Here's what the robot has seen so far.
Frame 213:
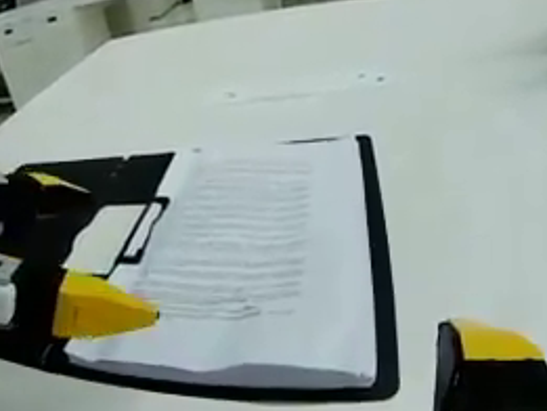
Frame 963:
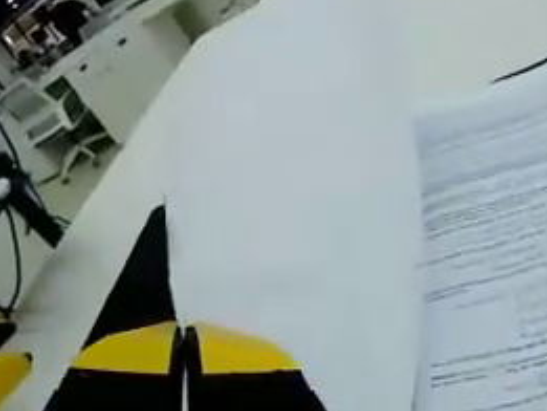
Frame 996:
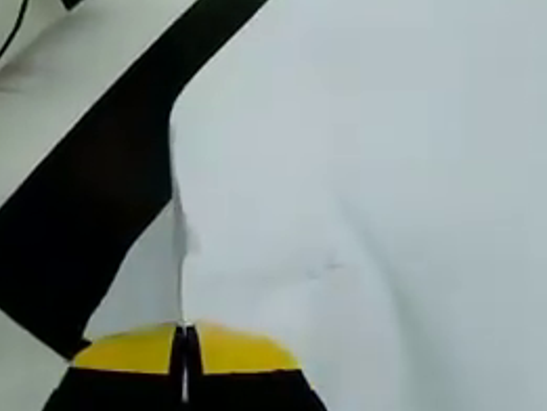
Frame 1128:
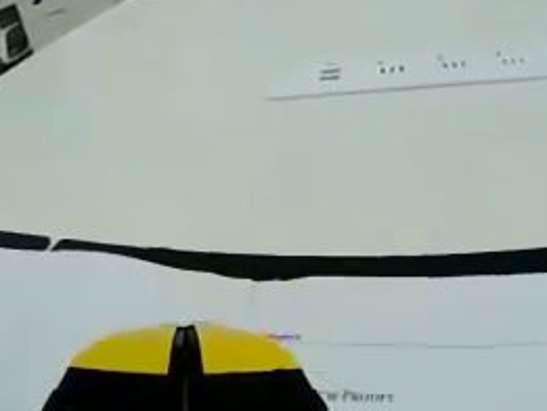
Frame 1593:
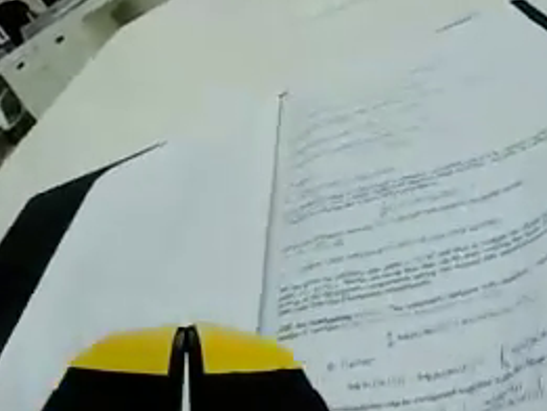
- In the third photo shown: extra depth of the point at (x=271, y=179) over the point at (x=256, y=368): 3.9 inches
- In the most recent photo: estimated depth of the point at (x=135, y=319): 8.3 inches
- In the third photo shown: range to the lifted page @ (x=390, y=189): 6.8 inches
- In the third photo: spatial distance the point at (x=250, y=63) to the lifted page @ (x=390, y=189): 5.2 inches
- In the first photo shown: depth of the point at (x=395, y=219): 15.0 inches
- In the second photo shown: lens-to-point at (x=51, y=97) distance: 111.9 inches
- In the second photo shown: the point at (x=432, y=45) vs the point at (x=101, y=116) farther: the point at (x=101, y=116)
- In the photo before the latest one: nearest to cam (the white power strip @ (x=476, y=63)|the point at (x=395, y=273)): the point at (x=395, y=273)
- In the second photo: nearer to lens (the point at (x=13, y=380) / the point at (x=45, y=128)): the point at (x=13, y=380)
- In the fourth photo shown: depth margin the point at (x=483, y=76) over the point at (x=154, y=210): 1.6 inches
